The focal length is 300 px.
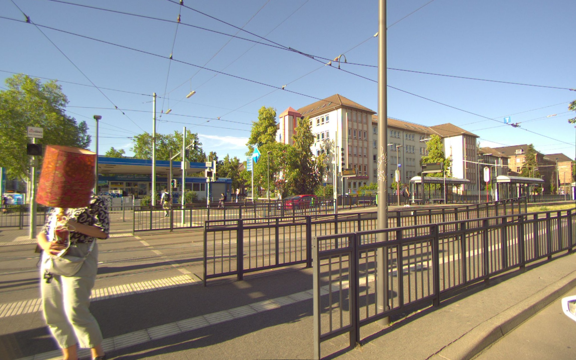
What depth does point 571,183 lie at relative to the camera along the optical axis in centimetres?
5081

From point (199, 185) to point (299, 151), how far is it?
1917 centimetres

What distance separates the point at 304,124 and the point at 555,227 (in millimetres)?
47948

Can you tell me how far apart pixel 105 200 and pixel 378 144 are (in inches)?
104

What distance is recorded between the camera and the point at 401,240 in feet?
27.2

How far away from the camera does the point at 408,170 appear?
255 feet

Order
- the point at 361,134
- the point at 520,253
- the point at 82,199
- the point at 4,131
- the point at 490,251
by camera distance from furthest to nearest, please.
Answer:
the point at 361,134 → the point at 4,131 → the point at 490,251 → the point at 520,253 → the point at 82,199

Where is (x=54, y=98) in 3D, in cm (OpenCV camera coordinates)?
(-3436, -1175, 4308)

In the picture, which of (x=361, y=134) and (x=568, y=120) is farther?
(x=361, y=134)

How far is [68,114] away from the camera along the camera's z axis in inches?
1742

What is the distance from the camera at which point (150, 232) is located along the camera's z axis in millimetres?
10378

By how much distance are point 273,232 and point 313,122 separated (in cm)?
5374

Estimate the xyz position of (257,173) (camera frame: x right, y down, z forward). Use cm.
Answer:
(-582, -144, 5214)

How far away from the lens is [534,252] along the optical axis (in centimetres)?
584

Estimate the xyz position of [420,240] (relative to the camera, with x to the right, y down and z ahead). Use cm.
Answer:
(370, 159, 836)

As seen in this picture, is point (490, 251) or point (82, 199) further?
point (490, 251)

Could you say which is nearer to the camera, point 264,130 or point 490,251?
point 490,251

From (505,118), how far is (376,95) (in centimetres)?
1853

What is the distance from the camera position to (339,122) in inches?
2191

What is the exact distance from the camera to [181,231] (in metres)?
10.9

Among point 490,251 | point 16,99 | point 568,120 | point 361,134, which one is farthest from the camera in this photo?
point 361,134

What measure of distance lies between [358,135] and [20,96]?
5353cm

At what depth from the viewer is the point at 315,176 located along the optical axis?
180ft
